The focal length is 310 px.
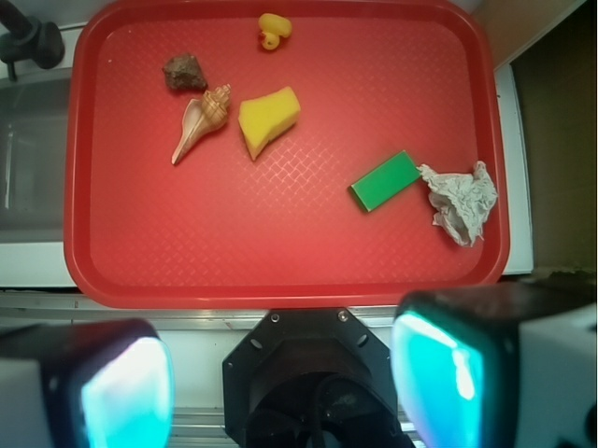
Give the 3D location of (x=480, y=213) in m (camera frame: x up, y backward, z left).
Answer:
(0.014, -0.281, -0.184)

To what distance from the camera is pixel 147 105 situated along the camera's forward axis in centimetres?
30.2

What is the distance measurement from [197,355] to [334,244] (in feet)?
0.560

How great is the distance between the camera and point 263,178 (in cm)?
29.9

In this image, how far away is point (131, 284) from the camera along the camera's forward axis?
290mm

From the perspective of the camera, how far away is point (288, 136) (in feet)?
0.994

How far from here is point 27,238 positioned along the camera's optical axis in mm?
307

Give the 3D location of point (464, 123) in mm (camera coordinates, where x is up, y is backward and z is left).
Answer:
(107, -305, -185)

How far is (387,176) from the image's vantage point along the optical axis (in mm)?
292

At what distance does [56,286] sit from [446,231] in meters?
0.395

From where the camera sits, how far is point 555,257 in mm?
273

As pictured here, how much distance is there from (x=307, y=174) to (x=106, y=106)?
0.705ft

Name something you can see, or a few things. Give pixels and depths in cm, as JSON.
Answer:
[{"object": "green block", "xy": [384, 180], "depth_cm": 29.2}, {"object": "tray", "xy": [234, 253], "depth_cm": 29.4}, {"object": "white paper", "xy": [460, 201], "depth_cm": 27.8}]

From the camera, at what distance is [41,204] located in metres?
0.308

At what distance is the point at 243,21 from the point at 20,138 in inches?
10.76
